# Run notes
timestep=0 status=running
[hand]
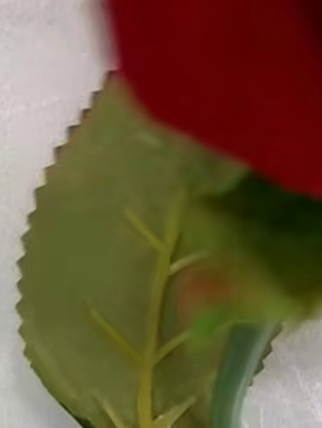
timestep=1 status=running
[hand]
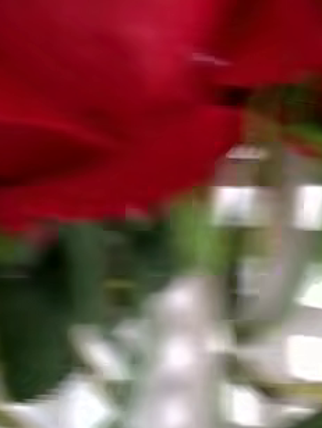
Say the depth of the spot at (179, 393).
roughly 22.0 cm
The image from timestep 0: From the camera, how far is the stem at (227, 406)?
roughly 8.6 cm
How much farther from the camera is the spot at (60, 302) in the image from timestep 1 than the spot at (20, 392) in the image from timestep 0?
8.0 cm
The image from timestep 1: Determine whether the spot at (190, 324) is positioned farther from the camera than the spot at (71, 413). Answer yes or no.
yes
